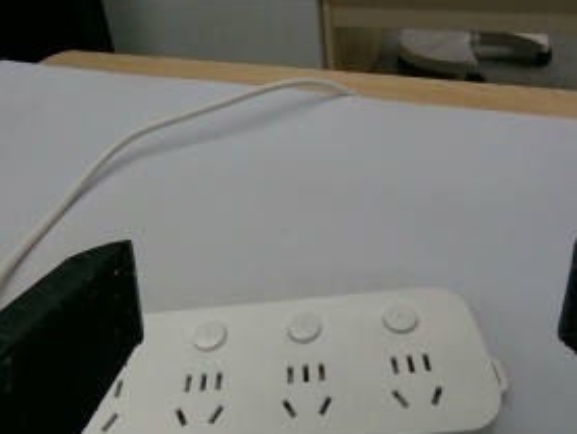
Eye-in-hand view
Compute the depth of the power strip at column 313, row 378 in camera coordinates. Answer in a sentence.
The distance from the camera to the power strip at column 313, row 378 is 7.0in.

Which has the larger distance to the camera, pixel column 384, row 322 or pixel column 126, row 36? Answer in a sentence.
Of the two, pixel column 384, row 322 and pixel column 126, row 36, the farther is pixel column 126, row 36.

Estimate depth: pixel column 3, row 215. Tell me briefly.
Pixel column 3, row 215 sits 13.7in from the camera.

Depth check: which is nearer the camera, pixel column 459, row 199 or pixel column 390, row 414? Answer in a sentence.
Of pixel column 390, row 414 and pixel column 459, row 199, the one nearer the lens is pixel column 390, row 414.

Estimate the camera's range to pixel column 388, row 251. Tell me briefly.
Measured from the camera, pixel column 388, row 251 is 10.6in away.

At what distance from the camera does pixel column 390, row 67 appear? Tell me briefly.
Pixel column 390, row 67 sits 73.7in from the camera.

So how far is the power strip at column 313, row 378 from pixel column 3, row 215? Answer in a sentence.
A straight line from the power strip at column 313, row 378 to pixel column 3, row 215 would be 11.4in long.

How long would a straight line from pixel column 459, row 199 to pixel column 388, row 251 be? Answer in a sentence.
The real-world distance between pixel column 459, row 199 and pixel column 388, row 251 is approximately 2.7in.

